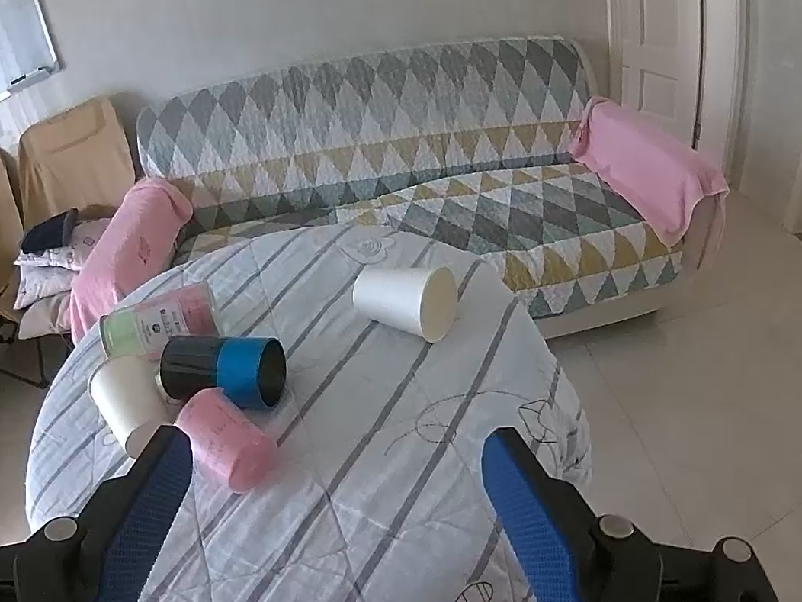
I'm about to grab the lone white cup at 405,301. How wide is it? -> 59 mm.
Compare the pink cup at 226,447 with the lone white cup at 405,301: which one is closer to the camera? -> The pink cup.
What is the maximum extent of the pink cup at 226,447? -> 86 mm.
